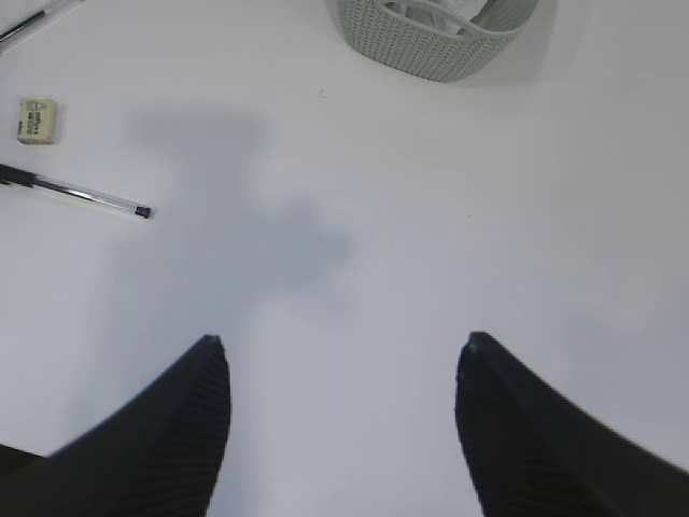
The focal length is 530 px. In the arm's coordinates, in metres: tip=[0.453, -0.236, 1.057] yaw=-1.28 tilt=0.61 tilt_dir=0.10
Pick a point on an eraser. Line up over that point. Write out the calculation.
Eraser: pixel (39, 112)
Going straight down, the gripper lands at: (286, 338)
Error right in the image ≈ -0.180 m
Error up in the image ≈ 0.166 m
Image right, in the arm's axes = (cos(yaw), sin(yaw)) = (cos(-1.28), sin(-1.28)) = (0.287, -0.958)
Image up, in the arm's axes = (-sin(yaw), cos(yaw)) = (0.958, 0.287)
Move = error right × image right + error up × image up = -0.180 × (0.287, -0.958) + 0.166 × (0.958, 0.287) = (0.107, 0.220) m
New position = tip + move = (0.453, -0.236) + (0.107, 0.220) = (0.560, -0.016) m
Length of the move = √(0.107² + 0.220²) = 0.245 m
Already lined up (within 0.02 m)? 0.245 ≥ 0.02, so no
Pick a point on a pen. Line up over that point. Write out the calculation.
Pen: pixel (27, 177)
Going straight down, the gripper lands at: (286, 338)
Error right in the image ≈ -0.184 m
Error up in the image ≈ 0.117 m
Image right, in the arm's axes = (cos(yaw), sin(yaw)) = (cos(-1.28), sin(-1.28)) = (0.287, -0.958)
Image up, in the arm's axes = (-sin(yaw), cos(yaw)) = (0.958, 0.287)
Move = error right × image right + error up × image up = -0.184 × (0.287, -0.958) + 0.117 × (0.958, 0.287) = (0.059, 0.210) m
New position = tip + move = (0.453, -0.236) + (0.059, 0.210) = (0.512, -0.026) m
Length of the move = √(0.059² + 0.210²) = 0.218 m
Already lined up (within 0.02 m)? 0.218 ≥ 0.02, so no
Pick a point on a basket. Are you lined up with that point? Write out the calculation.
Basket: pixel (407, 45)
Going straight down, the gripper lands at: (286, 338)
Error right in the image ≈ 0.091 m
Error up in the image ≈ 0.222 m
Image right, in the arm's axes = (cos(yaw), sin(yaw)) = (cos(-1.28), sin(-1.28)) = (0.287, -0.958)
Image up, in the arm's axes = (-sin(yaw), cos(yaw)) = (0.958, 0.287)
Move = error right × image right + error up × image up = 0.091 × (0.287, -0.958) + 0.222 × (0.958, 0.287) = (0.239, -0.023) m
New position = tip + move = (0.453, -0.236) + (0.239, -0.023) = (0.692, -0.259) m
Length of the move = √(0.239² + (-0.023)²) = 0.240 m
Lined up (within 0.02 m)? 0.240 ≥ 0.02, so no
